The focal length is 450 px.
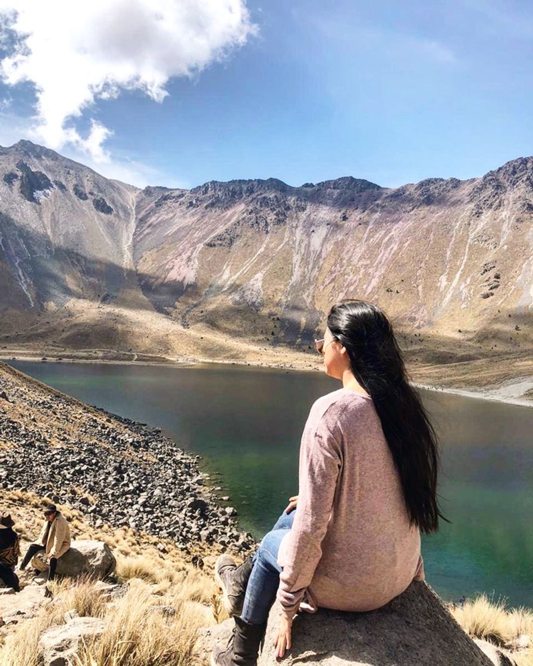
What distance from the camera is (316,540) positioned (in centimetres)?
272

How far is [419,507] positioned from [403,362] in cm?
98

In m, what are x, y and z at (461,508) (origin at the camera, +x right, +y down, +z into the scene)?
(10.46, 9.41, 24.11)

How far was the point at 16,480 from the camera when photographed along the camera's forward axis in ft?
48.3

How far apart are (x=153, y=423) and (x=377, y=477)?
39242 millimetres

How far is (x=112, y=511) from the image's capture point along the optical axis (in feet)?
53.0

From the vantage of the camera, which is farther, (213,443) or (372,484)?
(213,443)

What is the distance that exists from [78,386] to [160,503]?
4468cm

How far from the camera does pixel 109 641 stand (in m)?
3.46

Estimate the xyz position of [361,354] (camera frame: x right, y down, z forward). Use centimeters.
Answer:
(64, 14, 304)

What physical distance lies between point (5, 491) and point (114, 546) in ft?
12.7

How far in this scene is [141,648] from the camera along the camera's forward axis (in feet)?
11.4

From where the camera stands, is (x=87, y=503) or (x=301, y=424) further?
(x=301, y=424)

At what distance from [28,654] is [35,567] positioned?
5.16 m

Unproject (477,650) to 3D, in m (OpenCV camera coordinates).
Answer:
(1.53, 2.31, 3.27)

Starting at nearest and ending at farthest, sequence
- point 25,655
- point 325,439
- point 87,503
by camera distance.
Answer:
point 325,439, point 25,655, point 87,503

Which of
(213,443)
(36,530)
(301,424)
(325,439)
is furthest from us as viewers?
(301,424)

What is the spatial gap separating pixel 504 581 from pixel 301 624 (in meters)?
17.9

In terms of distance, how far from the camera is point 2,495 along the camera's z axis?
12.7 m

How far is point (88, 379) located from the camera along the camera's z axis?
67812 mm

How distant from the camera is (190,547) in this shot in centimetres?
1526

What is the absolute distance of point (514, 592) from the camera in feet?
53.1
